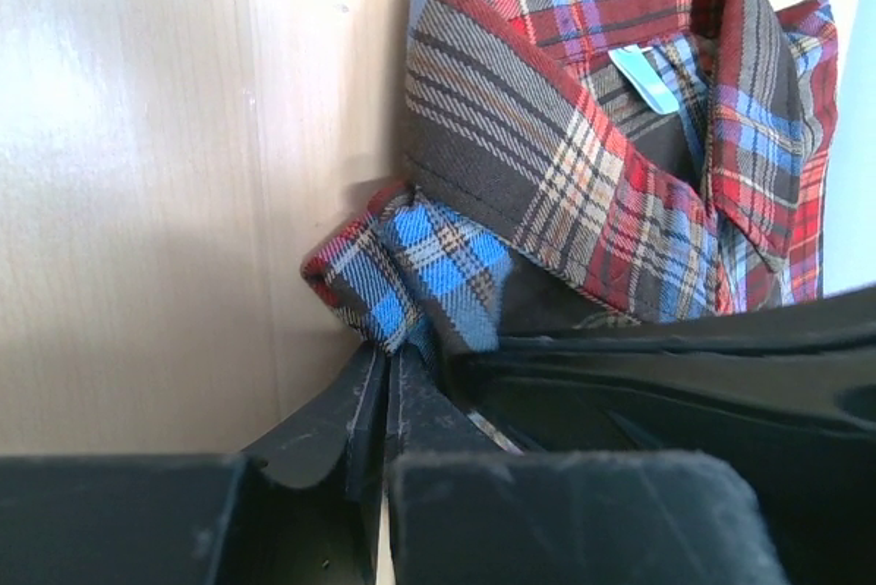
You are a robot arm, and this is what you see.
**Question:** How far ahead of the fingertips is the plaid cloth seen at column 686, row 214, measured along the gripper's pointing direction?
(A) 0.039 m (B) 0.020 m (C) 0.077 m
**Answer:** (A)

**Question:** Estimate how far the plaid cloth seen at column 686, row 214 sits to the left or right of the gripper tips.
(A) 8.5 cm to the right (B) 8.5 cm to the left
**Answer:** (A)

